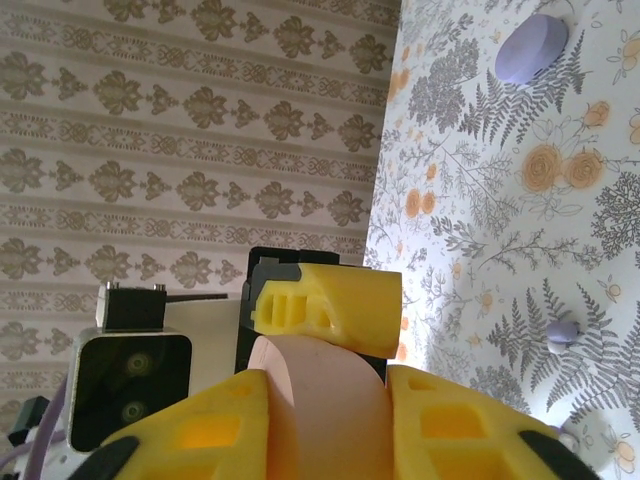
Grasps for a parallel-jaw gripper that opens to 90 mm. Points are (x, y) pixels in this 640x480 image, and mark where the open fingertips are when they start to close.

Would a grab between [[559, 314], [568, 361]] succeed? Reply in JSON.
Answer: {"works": true}

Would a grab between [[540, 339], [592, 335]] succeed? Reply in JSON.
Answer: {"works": true}

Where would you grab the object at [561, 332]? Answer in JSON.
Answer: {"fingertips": [[554, 314], [574, 358]]}

